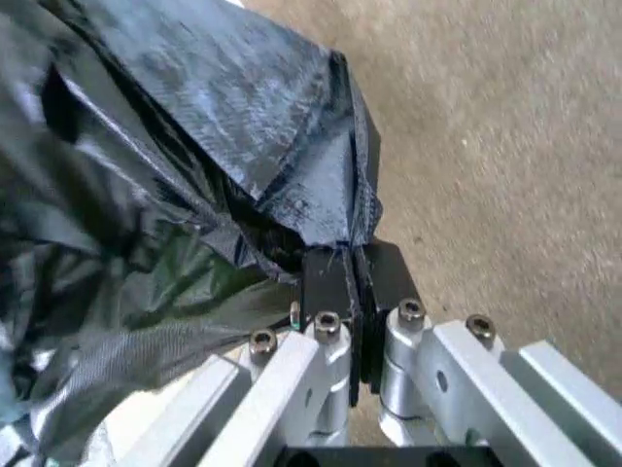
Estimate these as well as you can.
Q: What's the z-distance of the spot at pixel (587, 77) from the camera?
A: 26.3 cm
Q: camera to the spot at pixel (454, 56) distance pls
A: 31.5 cm
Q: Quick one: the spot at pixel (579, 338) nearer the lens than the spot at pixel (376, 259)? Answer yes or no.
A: no
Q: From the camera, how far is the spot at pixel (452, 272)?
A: 31.5 cm
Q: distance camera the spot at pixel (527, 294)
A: 28.3 cm
